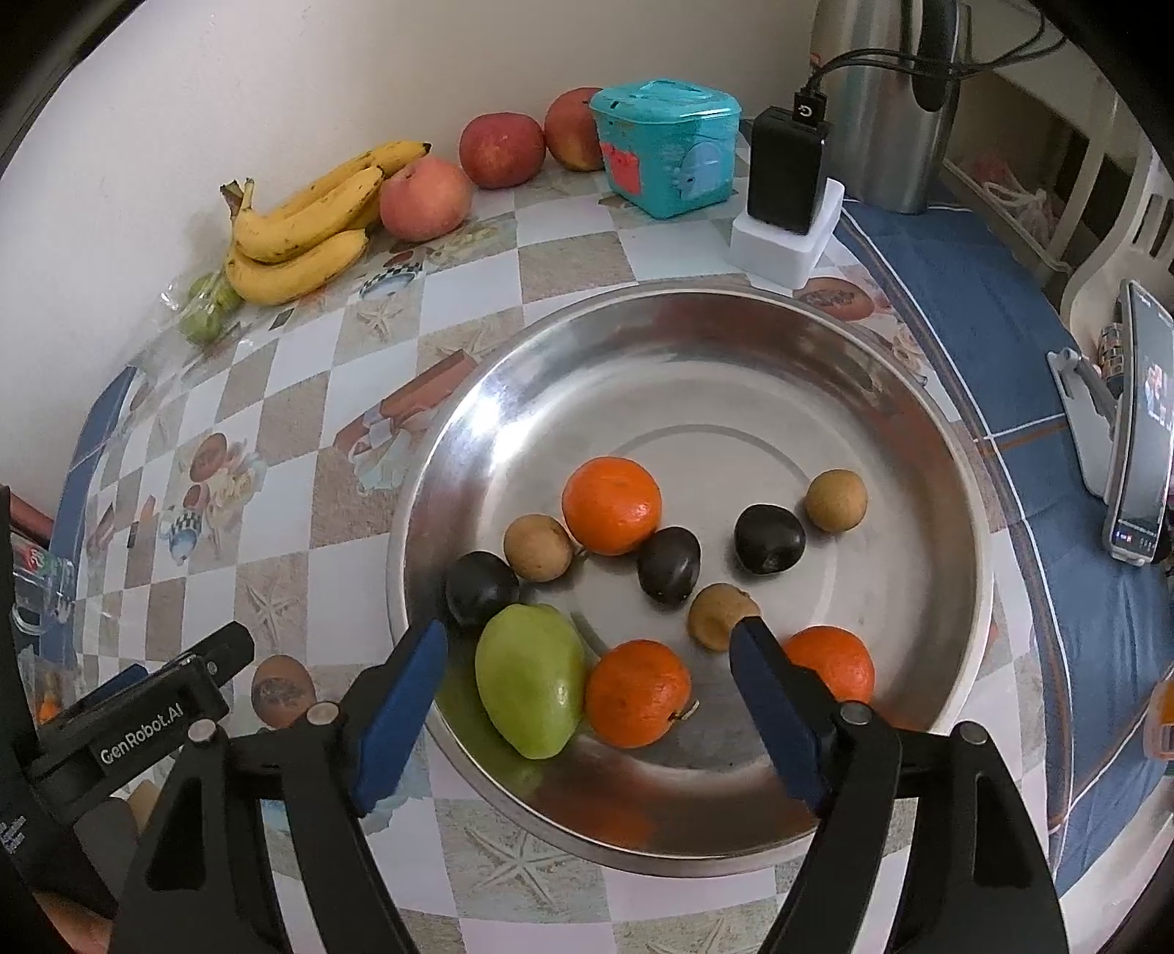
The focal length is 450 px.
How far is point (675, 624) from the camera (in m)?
0.164
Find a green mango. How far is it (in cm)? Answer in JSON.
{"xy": [532, 660], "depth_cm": 13.5}
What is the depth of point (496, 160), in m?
0.272
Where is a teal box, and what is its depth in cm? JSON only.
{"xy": [666, 133], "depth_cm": 19.1}
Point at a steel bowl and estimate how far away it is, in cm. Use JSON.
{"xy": [735, 392], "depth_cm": 19.4}
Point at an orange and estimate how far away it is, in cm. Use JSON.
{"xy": [609, 498], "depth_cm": 15.4}
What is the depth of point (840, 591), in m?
0.157
